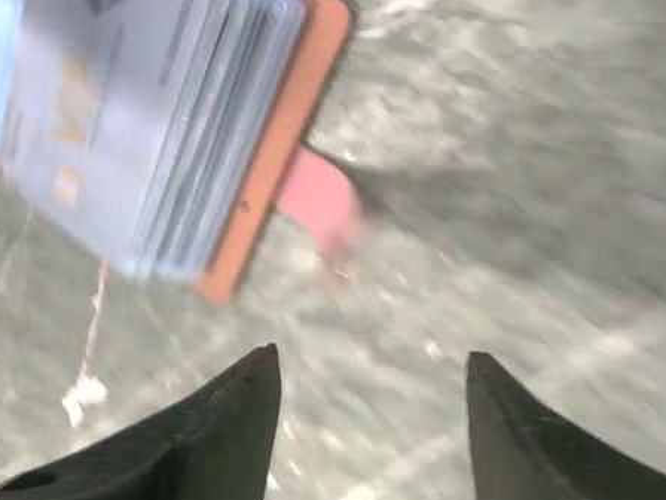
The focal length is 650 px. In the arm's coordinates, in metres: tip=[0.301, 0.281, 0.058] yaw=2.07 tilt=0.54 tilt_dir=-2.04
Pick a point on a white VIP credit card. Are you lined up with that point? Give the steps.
White VIP credit card: at (122, 17)
Where the gripper would land: (432, 274)
Gap right in the picture ≈ -0.077 m
Gap up in the picture ≈ 0.072 m
Picture right, in the arm's axes = (cos(yaw), sin(yaw)) = (cos(2.07), sin(2.07)) = (-0.479, 0.878)
Picture up, in the arm's axes = (-sin(yaw), cos(yaw)) = (-0.878, -0.479)
Move = gap right × picture right + gap up × picture up = -0.077 × (-0.479, 0.878) + 0.072 × (-0.878, -0.479) = (-0.026, -0.102) m
Goal = tip + move = (0.301, 0.281) + (-0.026, -0.102) = (0.275, 0.179) m
Distance to move = √((-0.026)² + (-0.102)²) = 0.105 m
Lined up (within 0.02 m)? 0.105 ≥ 0.02, so no
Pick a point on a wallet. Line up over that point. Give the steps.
Wallet: at (113, 54)
Where the gripper would land: (432, 274)
Gap right in the picture ≈ -0.082 m
Gap up in the picture ≈ 0.063 m
Picture right, in the arm's axes = (cos(yaw), sin(yaw)) = (cos(2.07), sin(2.07)) = (-0.479, 0.878)
Picture up, in the arm's axes = (-sin(yaw), cos(yaw)) = (-0.878, -0.479)
Move = gap right × picture right + gap up × picture up = -0.082 × (-0.479, 0.878) + 0.063 × (-0.878, -0.479) = (-0.016, -0.102) m
Goal = tip + move = (0.301, 0.281) + (-0.016, -0.102) = (0.285, 0.179) m
Distance to move = √((-0.016)² + (-0.102)²) = 0.103 m
Lined up to begin with (within 0.02 m)? 0.103 ≥ 0.02, so no
